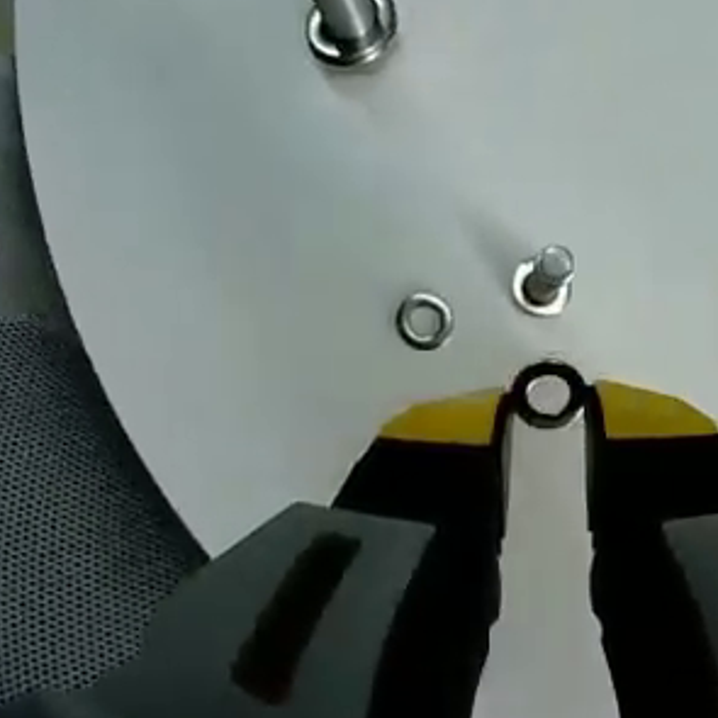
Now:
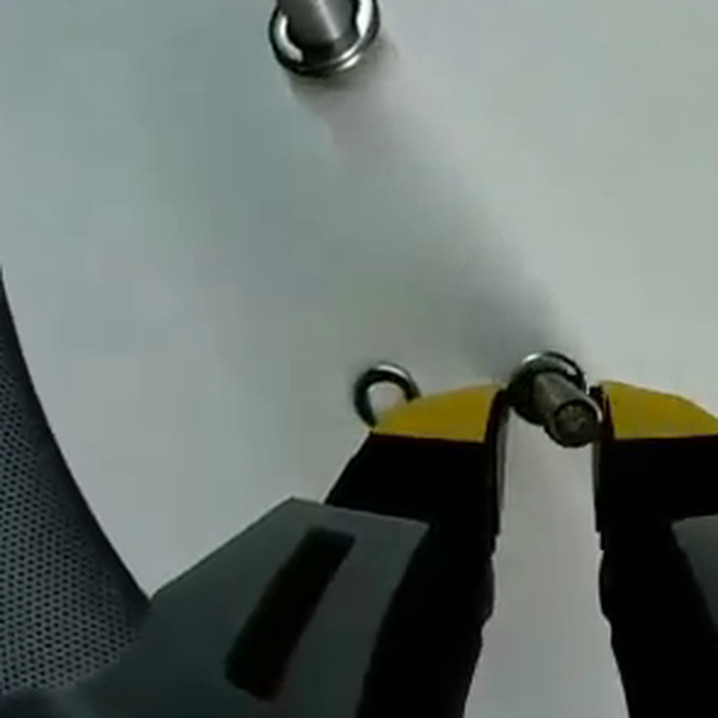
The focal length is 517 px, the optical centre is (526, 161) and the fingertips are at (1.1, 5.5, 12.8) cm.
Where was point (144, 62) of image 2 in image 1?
[185, 67]
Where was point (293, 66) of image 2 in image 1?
[325, 59]
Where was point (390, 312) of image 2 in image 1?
[423, 284]
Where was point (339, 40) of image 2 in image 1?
[364, 37]
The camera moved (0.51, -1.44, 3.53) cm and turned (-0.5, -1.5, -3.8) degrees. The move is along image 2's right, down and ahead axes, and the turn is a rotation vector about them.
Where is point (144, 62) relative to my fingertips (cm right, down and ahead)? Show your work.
Same point in image 1: (185, 67)
Lens distortion: too large to triangulate
Depth by eye: about 15.5 cm
Right of the camera: about -14.6 cm
Down from the camera: about -3.8 cm
Offset = (right, down, depth) - fingertips = (-14.6, -3.8, 15.5) - (1.1, 5.5, 12.8) = (-15.7, -9.3, 2.7) cm
Would the fingertips close on that exact spot? no
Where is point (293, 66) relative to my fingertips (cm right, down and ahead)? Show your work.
Same point in image 1: (325, 59)
Lens distortion: too large to triangulate
Depth by eye: about 14.4 cm
Right of the camera: about -7.1 cm
Down from the camera: about -2.9 cm
Offset = (right, down, depth) - fingertips = (-7.1, -2.9, 14.4) - (1.1, 5.5, 12.8) = (-8.2, -8.4, 1.6) cm
Would the fingertips close on that exact spot? no
